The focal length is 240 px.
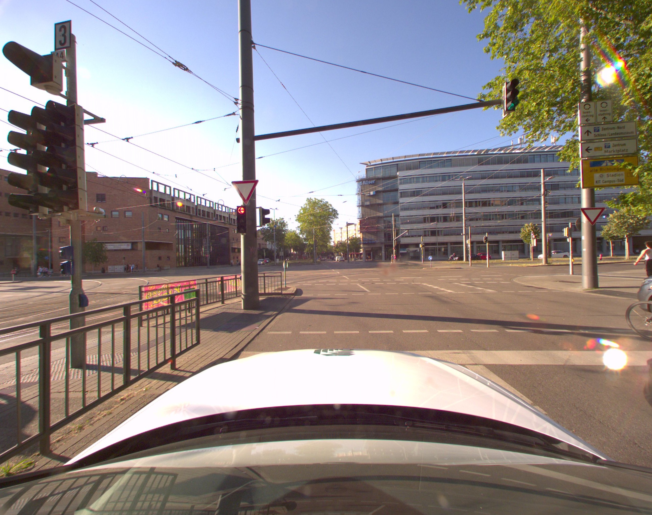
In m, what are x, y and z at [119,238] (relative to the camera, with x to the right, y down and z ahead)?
(-45.26, -3.73, 52.38)

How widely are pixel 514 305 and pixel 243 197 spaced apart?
28.9 ft

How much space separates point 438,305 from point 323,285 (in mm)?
7105

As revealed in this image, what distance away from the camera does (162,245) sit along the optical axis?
59.6m

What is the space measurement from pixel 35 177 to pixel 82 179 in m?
0.88

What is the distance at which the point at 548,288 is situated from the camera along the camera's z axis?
36.6 feet

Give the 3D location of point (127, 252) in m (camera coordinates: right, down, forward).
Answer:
(-43.83, -0.73, 52.55)

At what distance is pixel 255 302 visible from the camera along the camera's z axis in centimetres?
756

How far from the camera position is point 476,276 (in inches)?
676

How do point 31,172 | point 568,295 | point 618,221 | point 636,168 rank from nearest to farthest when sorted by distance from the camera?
point 31,172 → point 568,295 → point 636,168 → point 618,221

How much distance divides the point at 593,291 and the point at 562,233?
949cm

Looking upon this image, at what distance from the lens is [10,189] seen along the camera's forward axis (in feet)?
165

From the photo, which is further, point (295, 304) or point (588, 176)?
point (588, 176)

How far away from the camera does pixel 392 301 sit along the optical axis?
827cm

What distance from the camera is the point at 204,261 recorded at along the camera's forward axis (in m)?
67.7

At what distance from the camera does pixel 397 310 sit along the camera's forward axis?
276 inches

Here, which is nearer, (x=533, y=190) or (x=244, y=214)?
(x=244, y=214)

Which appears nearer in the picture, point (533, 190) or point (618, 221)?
point (618, 221)

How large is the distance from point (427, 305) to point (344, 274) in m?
14.6

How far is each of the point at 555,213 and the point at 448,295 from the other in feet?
225

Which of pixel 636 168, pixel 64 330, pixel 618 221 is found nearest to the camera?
pixel 64 330

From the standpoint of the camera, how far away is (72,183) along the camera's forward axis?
3.08 meters

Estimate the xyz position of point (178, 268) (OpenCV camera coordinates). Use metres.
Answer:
(-38.49, 3.05, 61.67)
